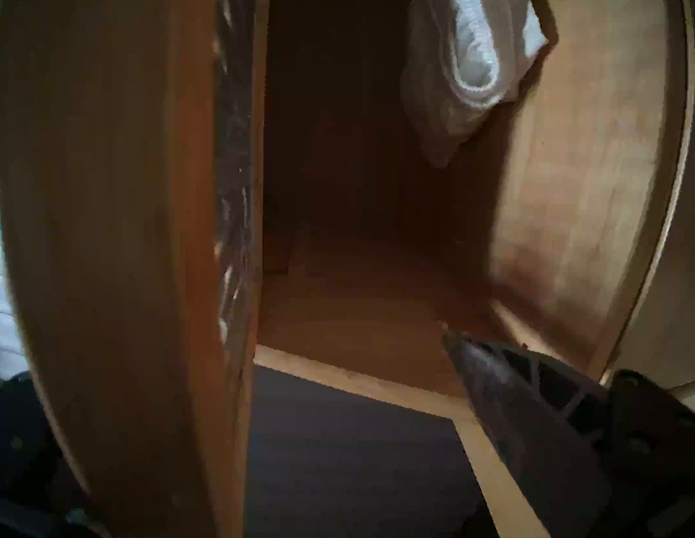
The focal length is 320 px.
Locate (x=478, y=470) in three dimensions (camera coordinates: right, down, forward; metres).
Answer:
(0.215, 0.331, 0.491)

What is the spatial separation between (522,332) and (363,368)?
0.093m

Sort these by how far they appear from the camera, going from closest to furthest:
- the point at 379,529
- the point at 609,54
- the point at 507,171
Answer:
the point at 609,54 → the point at 507,171 → the point at 379,529

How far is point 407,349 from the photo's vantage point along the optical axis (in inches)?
6.96

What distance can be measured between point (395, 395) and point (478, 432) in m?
0.450

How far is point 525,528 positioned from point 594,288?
414 mm

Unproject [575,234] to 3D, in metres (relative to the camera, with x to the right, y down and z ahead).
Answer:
(0.106, -0.015, 0.138)

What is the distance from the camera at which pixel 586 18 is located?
11.5 centimetres

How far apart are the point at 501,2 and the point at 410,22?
7.1 centimetres

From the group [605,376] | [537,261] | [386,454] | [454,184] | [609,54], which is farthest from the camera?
[386,454]

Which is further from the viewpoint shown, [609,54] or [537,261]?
[537,261]

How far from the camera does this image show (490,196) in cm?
21.5

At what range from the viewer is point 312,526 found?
4.690ft

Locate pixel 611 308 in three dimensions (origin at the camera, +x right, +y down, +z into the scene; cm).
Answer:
(10.8, 1.7, 11.8)

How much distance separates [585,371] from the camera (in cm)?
13.0

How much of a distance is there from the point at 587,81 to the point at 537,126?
4.1 cm

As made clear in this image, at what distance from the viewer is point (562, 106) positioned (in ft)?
0.466

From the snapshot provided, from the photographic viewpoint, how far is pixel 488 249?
216 mm

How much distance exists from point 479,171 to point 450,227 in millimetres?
64

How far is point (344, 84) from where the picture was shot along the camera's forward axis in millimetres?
383

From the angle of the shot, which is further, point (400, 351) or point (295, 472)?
point (295, 472)

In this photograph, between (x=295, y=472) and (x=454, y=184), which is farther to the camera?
(x=295, y=472)

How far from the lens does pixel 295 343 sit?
0.171 m
